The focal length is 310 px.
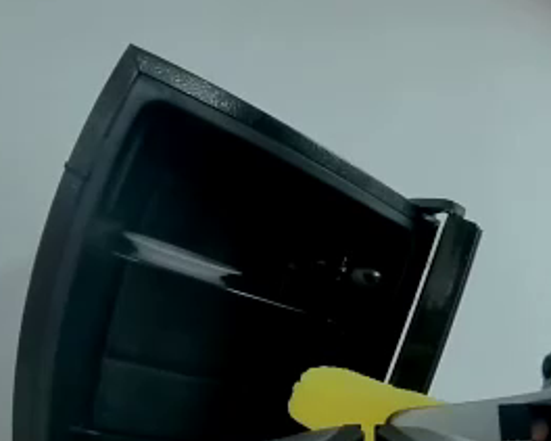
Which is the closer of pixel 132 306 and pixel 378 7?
pixel 132 306

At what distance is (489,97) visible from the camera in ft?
3.285

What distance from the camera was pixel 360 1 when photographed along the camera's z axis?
109.1 centimetres

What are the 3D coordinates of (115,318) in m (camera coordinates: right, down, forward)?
(-0.283, 0.160, 0.533)

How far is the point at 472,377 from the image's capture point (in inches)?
34.53

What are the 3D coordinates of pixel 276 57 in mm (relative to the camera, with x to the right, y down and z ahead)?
(-16, -560, 1070)

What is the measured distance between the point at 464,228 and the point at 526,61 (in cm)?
127.8

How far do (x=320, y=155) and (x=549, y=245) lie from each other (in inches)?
45.44

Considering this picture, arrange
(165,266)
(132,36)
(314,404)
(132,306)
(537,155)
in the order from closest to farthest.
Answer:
(314,404), (165,266), (132,306), (132,36), (537,155)

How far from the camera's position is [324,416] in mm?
184

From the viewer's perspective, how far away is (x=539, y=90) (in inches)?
38.79

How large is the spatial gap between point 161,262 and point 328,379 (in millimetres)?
297

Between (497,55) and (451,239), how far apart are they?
1.209m

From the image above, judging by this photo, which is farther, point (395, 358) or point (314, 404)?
point (395, 358)

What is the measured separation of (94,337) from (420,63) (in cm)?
124.2

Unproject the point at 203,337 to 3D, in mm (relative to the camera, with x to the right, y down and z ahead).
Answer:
(-140, 212, 574)

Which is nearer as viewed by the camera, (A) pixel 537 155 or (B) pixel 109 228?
(B) pixel 109 228

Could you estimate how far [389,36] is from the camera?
106.3 centimetres

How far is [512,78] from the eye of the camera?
1.003 meters

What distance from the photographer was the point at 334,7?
109.0 centimetres

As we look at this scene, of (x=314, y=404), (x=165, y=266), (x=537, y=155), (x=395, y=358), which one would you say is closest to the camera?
(x=314, y=404)

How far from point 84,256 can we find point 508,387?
1308 millimetres

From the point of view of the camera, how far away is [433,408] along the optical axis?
5.39 inches
